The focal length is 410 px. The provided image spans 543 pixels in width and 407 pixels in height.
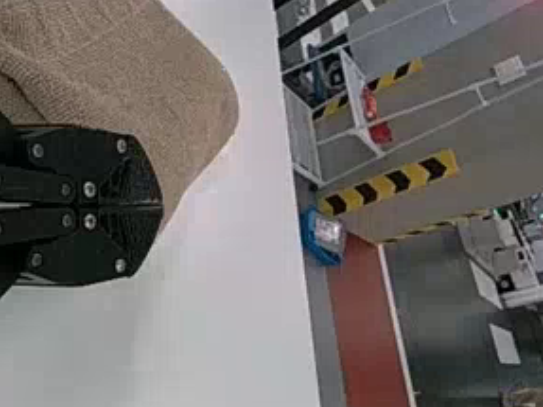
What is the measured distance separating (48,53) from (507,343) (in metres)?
7.597

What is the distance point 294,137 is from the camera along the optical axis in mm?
2244

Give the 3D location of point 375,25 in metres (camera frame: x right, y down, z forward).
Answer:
(0.640, -1.090, 2.467)

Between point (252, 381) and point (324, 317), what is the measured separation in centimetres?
186.3

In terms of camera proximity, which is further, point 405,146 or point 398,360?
point 398,360

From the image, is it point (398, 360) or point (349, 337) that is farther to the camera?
point (398, 360)

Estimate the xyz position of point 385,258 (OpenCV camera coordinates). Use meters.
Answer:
(0.874, 0.421, 3.097)

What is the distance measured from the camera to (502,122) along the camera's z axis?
6.085 ft

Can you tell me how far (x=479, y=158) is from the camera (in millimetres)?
1924

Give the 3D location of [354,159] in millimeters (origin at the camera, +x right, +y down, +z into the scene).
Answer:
(471, -244, 2284)

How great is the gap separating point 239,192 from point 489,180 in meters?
2.130

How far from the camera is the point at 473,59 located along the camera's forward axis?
204.9 cm

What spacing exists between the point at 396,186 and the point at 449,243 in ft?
12.005

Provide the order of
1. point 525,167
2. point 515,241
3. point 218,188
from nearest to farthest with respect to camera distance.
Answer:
point 218,188 → point 525,167 → point 515,241

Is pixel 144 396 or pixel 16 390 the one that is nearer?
pixel 16 390

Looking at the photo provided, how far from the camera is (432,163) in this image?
201.8 centimetres

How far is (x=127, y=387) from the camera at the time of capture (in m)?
0.238

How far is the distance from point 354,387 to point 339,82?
1800mm

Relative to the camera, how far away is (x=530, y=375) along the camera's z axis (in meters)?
7.100

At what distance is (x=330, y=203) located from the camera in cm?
233.6

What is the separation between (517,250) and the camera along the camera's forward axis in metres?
7.519

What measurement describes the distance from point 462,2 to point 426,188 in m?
1.006

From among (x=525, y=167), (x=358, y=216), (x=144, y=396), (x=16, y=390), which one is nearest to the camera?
(x=16, y=390)
